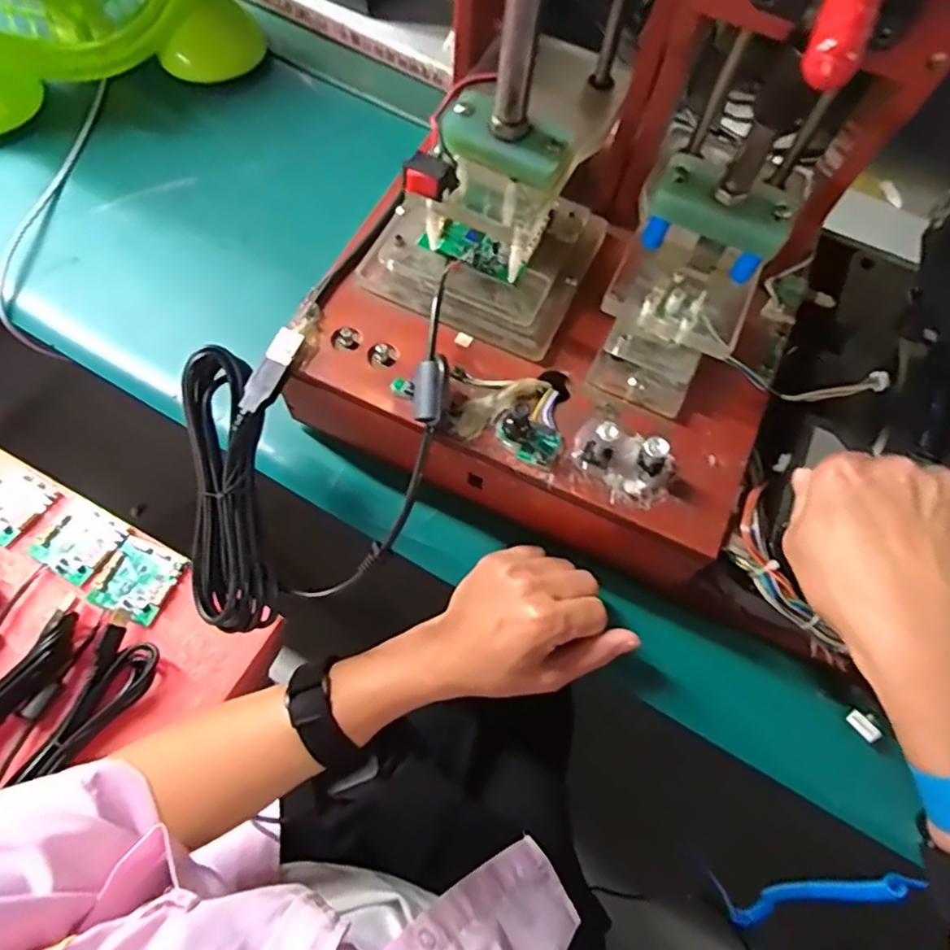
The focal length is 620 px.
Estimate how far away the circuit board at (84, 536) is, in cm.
52.2
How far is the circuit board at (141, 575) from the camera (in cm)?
51.2
